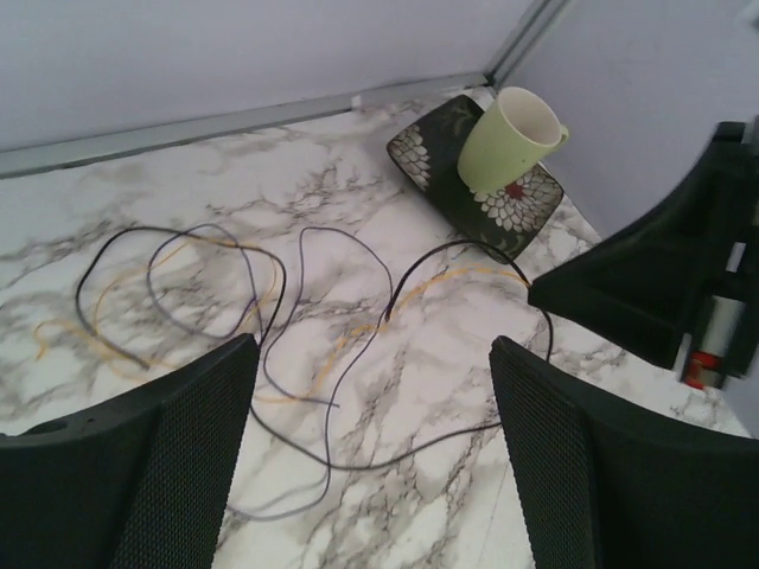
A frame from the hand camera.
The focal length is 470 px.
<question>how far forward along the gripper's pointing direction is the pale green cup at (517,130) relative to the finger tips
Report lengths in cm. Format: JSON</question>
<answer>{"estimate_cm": 33.8}</answer>
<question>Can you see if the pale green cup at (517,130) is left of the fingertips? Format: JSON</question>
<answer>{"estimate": false}</answer>
